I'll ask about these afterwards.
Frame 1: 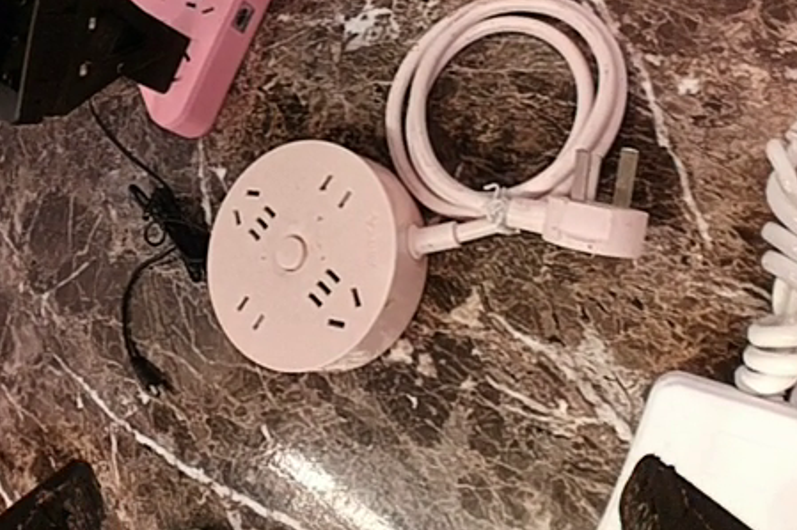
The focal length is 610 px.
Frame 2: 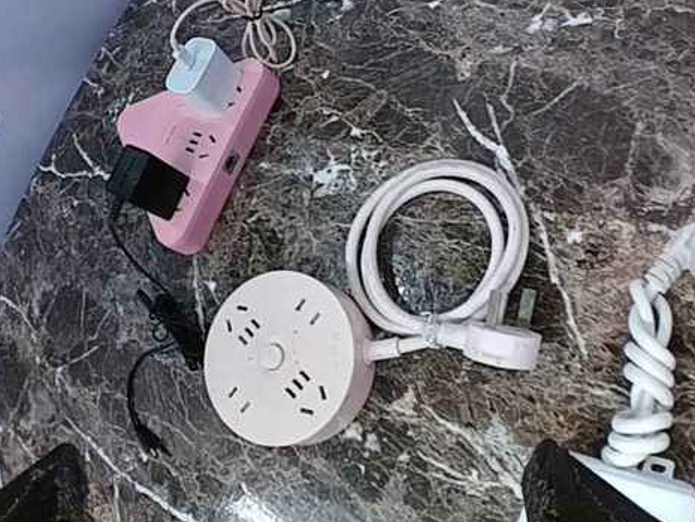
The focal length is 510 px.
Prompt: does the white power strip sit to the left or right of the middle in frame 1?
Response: right

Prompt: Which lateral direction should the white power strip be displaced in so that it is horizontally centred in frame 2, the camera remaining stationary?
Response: left

